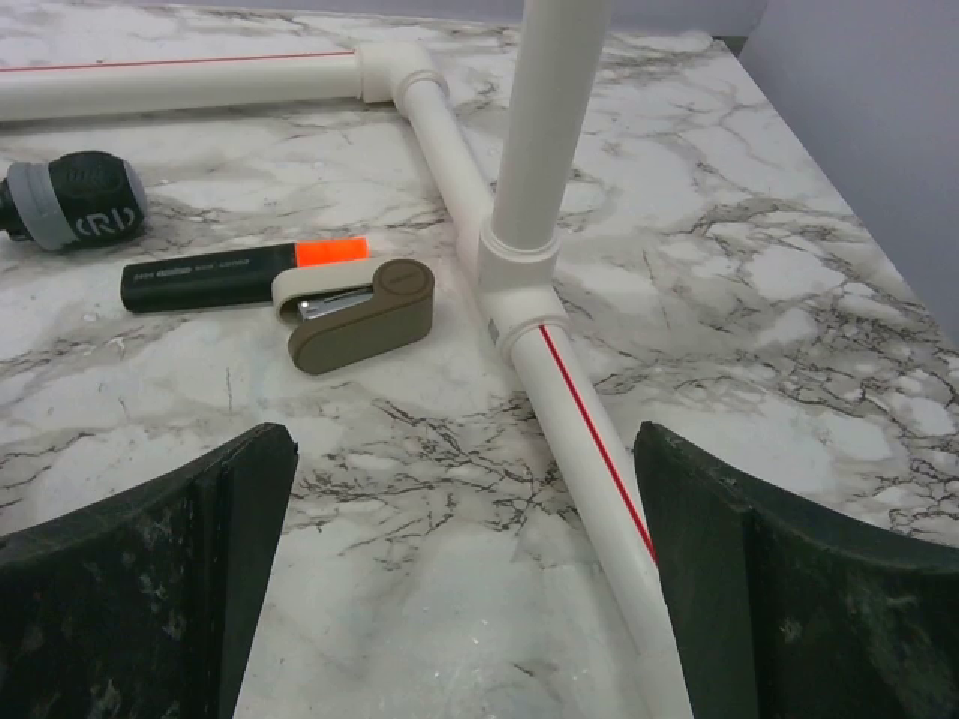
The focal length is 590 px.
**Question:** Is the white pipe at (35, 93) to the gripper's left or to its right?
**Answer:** Left

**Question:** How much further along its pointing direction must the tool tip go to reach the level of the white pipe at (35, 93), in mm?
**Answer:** Approximately 223 millimeters

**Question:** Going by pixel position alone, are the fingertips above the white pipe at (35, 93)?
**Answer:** No

